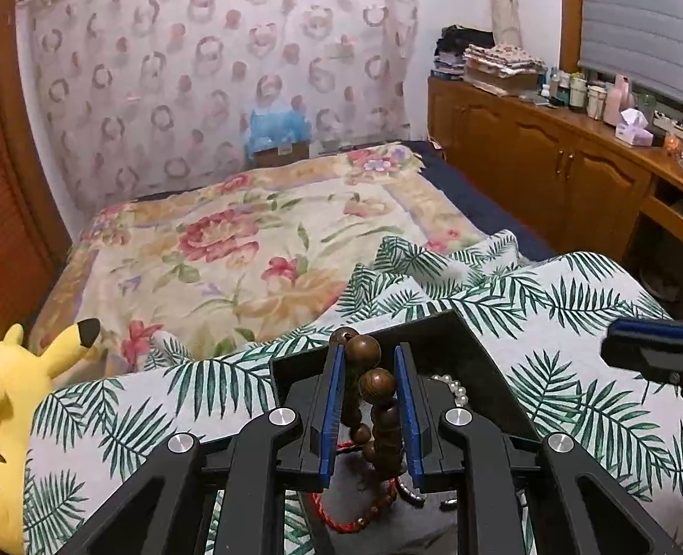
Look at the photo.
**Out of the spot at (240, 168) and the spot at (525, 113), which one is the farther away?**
The spot at (240, 168).

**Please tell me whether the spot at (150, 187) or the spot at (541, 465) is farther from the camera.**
The spot at (150, 187).

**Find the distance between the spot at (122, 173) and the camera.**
1.64 m.

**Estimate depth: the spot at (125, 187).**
1.69 m.

